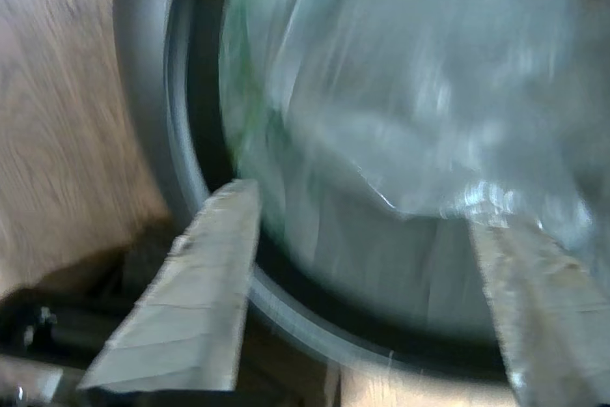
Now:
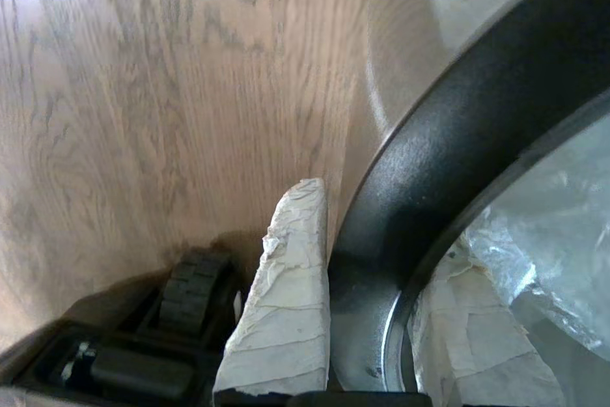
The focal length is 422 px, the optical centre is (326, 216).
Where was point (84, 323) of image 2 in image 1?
[47, 290]
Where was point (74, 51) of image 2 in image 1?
[25, 18]
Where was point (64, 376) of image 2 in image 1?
[26, 341]
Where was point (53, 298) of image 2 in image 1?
[22, 273]
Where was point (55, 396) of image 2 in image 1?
[19, 357]
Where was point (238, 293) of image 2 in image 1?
hidden
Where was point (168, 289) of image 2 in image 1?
[131, 258]
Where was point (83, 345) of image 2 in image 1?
[44, 310]
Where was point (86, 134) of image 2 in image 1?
[45, 105]
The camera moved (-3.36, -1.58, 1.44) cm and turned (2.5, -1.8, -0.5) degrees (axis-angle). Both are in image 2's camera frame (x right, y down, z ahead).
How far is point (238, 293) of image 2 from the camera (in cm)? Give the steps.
Same point in image 1: hidden, so can't triangulate
Depth ≈ 55.2 cm
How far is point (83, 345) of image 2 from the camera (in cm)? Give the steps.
Same point in image 1: (44, 310)
Lens distortion: small
Without the rotation = (44, 310) rotated by (-2.5, 1.8, 0.5) degrees = (59, 325)
Shift in x = 59 − 83 = -24 px
Pixels from centre = 59 − 326 = -267 px
Depth = (focal length × move right − pixels from centre × move ahead) ÷ shift = (422 × (-3.36) − (-267) × 1.44) ÷ (-24) = (-1417.92 − (-384.48)) ÷ (-24) = -1033.44 ÷ (-24) = 43.1 cm
